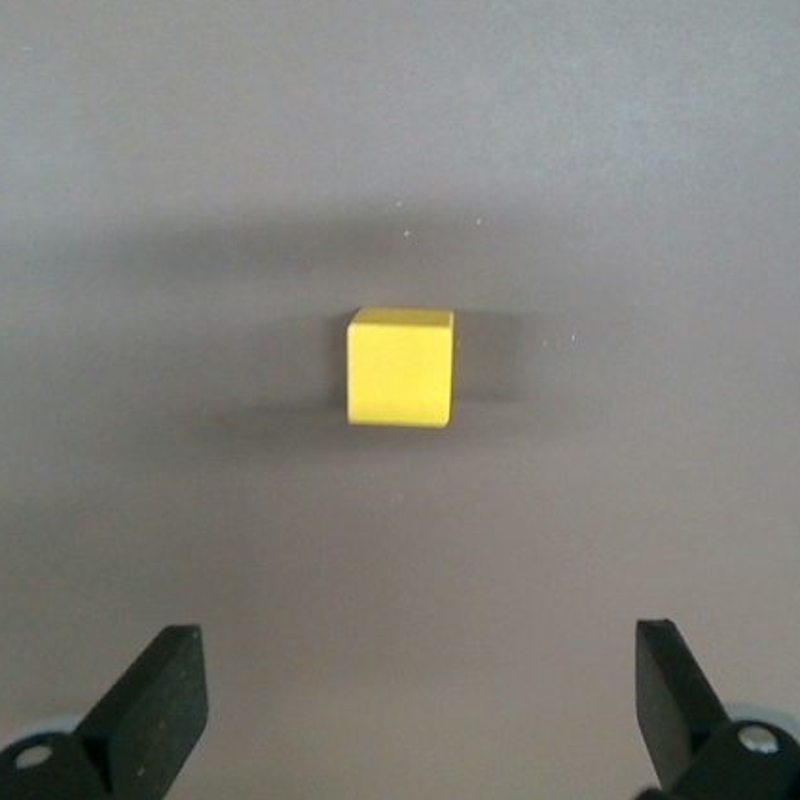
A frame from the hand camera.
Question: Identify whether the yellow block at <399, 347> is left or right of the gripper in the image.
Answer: Left

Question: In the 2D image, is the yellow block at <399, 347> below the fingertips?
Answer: No

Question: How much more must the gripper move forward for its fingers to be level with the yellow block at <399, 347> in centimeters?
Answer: 20 centimeters

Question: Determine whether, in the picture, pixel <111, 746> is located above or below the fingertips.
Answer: Below

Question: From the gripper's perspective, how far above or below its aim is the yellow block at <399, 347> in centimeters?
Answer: 5 centimeters up

